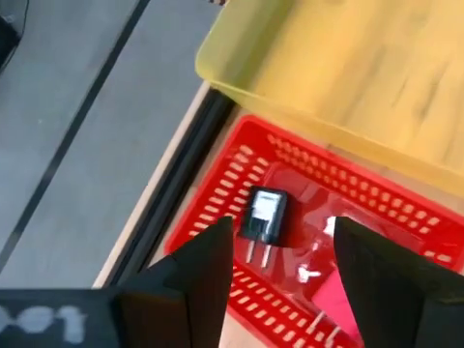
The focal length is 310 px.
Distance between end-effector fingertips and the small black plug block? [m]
That's about 0.105 metres.
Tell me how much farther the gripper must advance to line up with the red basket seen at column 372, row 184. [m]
Roughly 0.068 metres.
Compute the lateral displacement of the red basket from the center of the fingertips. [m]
For the red basket: 0.054 metres right.
